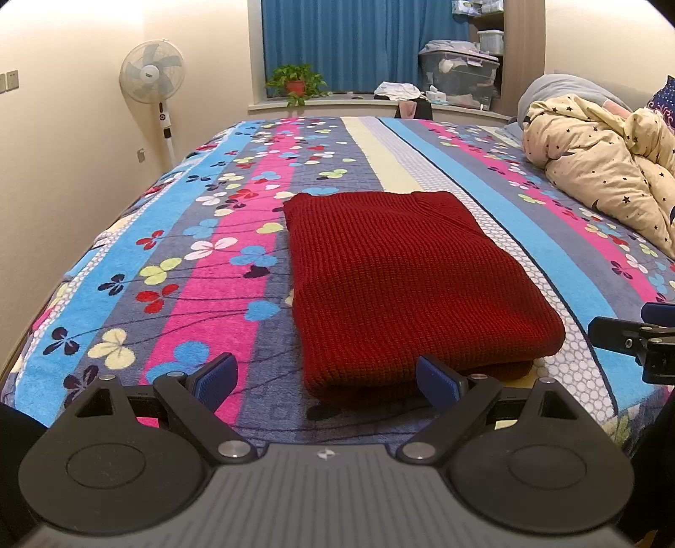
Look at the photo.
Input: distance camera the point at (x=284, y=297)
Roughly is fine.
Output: around 15 in
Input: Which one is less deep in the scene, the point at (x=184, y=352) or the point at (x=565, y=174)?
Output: the point at (x=184, y=352)
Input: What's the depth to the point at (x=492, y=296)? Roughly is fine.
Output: around 10 in
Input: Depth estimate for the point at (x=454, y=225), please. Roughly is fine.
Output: around 13 in
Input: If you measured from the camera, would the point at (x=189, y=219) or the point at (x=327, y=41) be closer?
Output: the point at (x=189, y=219)
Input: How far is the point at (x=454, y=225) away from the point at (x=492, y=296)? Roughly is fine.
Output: around 4 in
